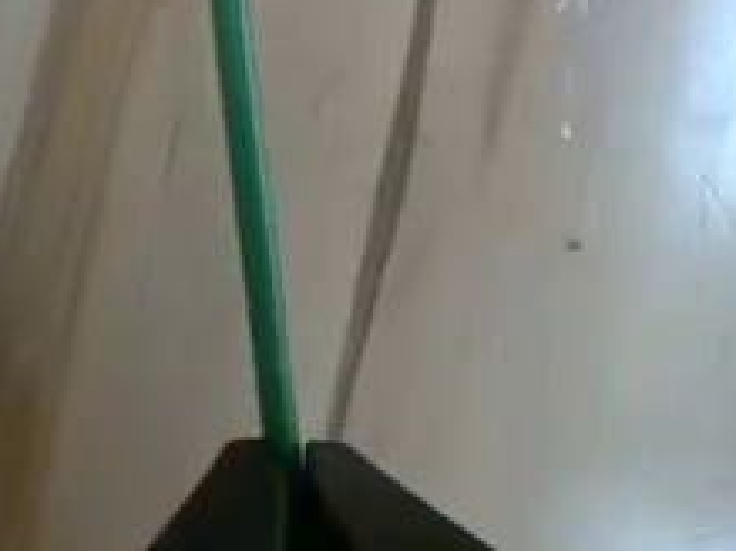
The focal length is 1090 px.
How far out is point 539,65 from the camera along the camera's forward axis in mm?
147

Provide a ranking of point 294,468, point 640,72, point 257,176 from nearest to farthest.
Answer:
1. point 294,468
2. point 257,176
3. point 640,72

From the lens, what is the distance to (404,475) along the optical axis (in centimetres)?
13.2

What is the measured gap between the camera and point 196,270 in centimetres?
11.8

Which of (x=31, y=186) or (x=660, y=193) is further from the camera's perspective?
(x=660, y=193)

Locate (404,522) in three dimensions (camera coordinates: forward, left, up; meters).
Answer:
(0.086, -0.003, -0.019)

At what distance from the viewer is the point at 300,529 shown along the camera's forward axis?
94 millimetres

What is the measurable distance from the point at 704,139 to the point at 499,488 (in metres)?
0.06

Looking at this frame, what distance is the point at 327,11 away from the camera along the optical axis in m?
0.13

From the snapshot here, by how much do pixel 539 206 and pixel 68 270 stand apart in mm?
64

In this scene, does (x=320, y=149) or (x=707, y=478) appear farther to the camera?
(x=707, y=478)

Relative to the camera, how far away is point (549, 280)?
0.15m

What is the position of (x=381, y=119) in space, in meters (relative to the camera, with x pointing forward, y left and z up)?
(0.133, -0.001, 0.019)

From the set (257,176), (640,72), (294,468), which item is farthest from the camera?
(640,72)

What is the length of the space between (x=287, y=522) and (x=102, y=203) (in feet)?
0.14

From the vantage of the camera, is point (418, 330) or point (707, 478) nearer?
point (418, 330)

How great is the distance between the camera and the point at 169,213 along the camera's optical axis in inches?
4.61

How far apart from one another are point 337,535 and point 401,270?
0.172 ft

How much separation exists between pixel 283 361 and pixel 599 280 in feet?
0.17

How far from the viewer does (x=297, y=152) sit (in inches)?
4.98

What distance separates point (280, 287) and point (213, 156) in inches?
0.64

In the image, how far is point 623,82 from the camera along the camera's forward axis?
0.15 metres

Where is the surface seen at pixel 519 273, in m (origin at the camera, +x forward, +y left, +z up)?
(0.143, -0.019, 0.000)
